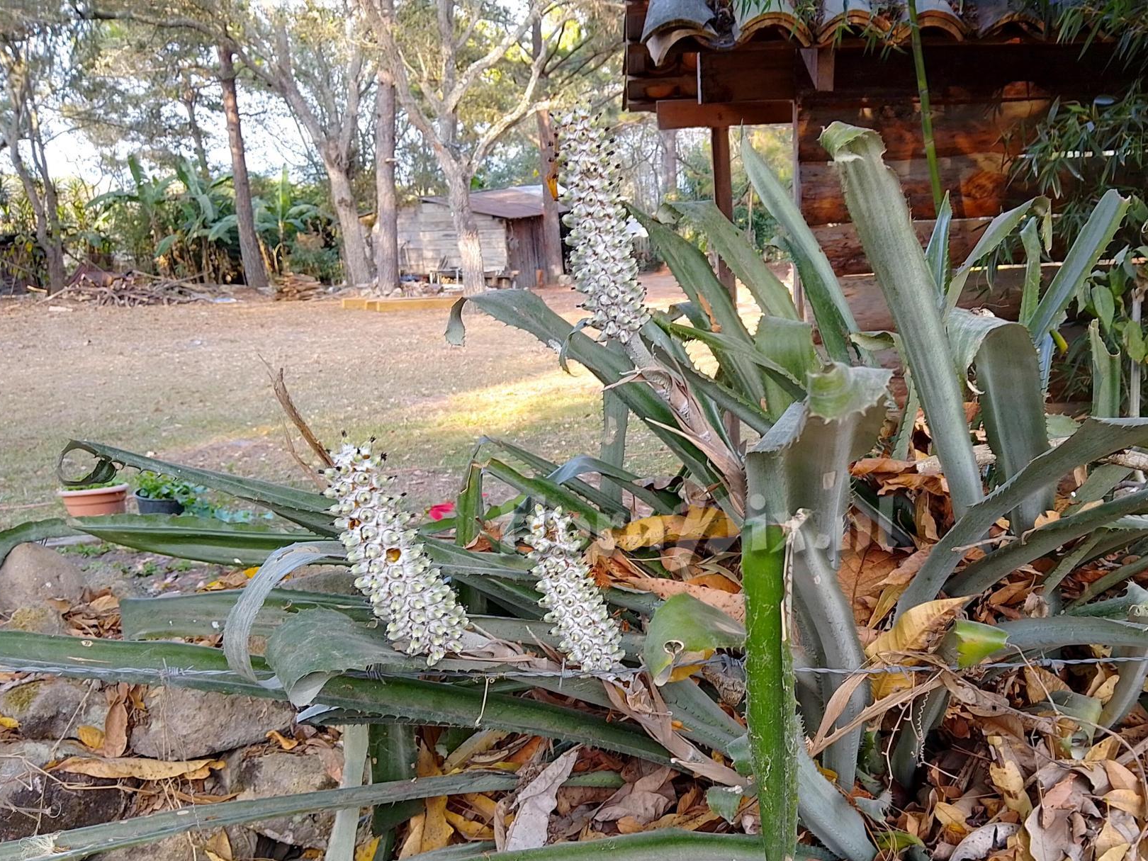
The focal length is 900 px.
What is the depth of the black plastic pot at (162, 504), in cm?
288.7
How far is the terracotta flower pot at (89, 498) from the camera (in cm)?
271.1
